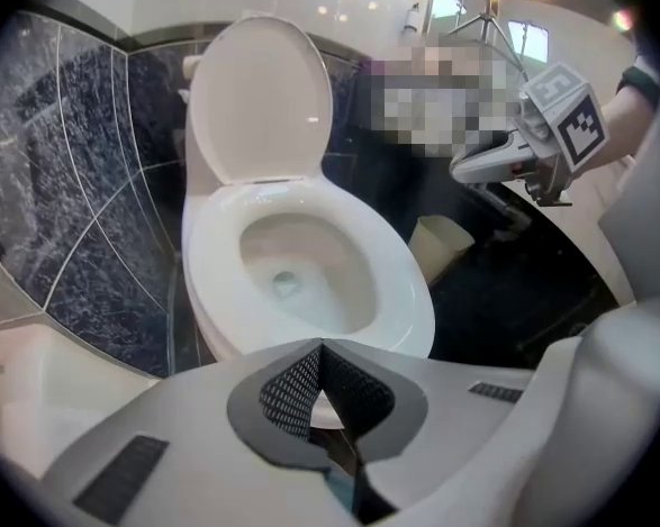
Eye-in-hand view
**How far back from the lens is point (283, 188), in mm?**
369

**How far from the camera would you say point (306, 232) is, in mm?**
424

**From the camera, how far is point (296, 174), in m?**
0.419

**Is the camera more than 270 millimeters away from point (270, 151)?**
Yep

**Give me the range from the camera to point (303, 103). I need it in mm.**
326

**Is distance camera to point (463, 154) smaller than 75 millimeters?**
Nope

